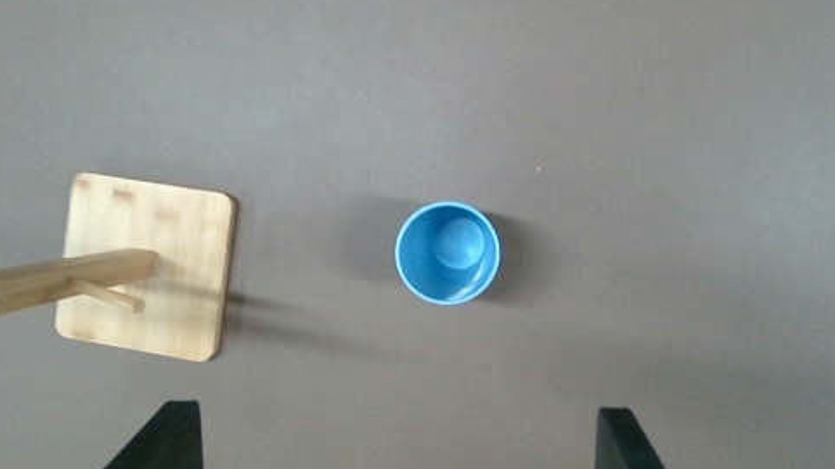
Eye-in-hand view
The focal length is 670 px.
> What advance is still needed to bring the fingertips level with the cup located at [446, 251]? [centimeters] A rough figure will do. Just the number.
44
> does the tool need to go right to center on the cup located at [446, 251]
Yes
